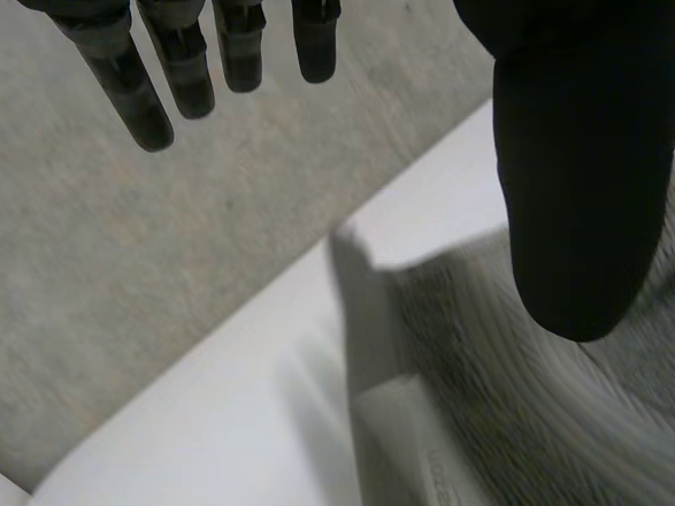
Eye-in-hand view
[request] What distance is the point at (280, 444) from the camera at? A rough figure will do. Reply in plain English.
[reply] 0.28 meters from the camera.
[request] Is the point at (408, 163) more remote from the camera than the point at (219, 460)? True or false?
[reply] true
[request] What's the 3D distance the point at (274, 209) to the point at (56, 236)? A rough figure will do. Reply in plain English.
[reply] Just about 0.23 meters.
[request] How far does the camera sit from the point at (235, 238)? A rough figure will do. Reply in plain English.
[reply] The camera is 0.51 meters from the point at (235, 238).
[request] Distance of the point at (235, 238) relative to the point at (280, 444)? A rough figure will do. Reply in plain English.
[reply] The distance is about 0.28 meters.
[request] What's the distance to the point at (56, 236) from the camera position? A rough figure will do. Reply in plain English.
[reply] About 0.45 meters.
